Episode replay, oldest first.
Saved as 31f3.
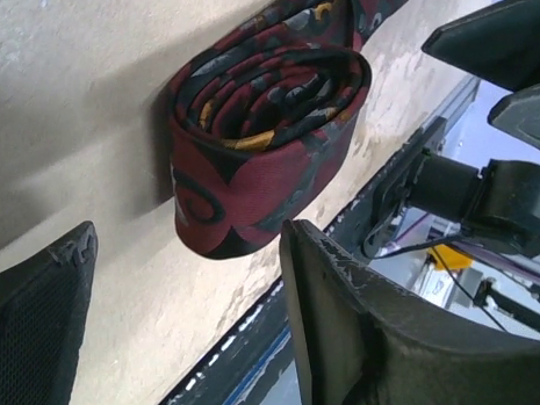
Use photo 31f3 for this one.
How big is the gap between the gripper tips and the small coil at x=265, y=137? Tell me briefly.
The distance from the fingertips to the small coil at x=265, y=137 is 3.6 cm.
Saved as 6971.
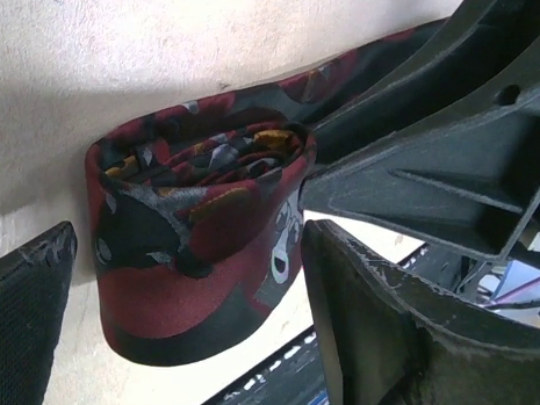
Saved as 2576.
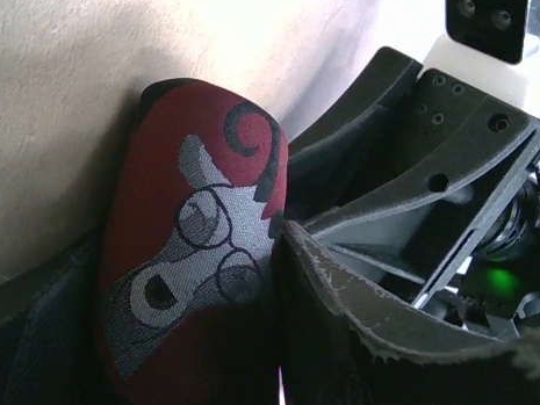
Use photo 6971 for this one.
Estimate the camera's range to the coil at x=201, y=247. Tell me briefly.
The coil at x=201, y=247 sits 14.3 cm from the camera.
